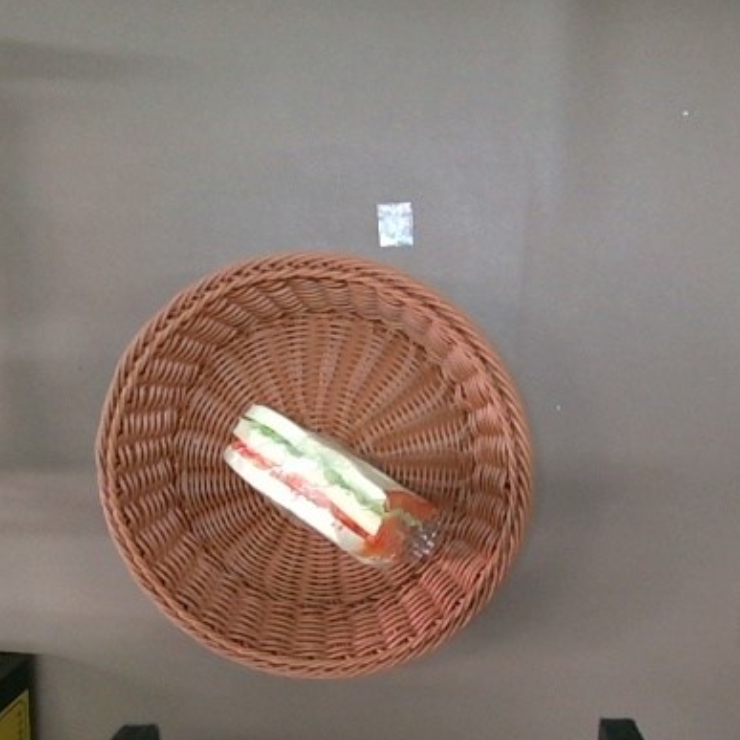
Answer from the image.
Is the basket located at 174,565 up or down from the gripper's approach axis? Move the gripper down.
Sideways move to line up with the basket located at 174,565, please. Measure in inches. Around 7 inches left.
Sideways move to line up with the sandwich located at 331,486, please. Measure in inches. Around 2 inches left.
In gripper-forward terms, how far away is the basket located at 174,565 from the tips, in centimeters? Approximately 36 centimeters.
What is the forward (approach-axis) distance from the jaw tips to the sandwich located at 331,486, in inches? Roughly 12 inches.
